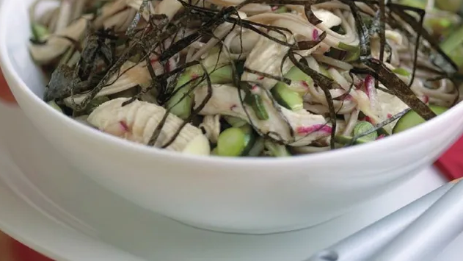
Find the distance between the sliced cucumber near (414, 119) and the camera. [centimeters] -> 46.7 cm
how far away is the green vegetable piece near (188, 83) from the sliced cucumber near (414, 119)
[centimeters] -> 11.3 cm
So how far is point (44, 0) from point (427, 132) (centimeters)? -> 26.1 cm
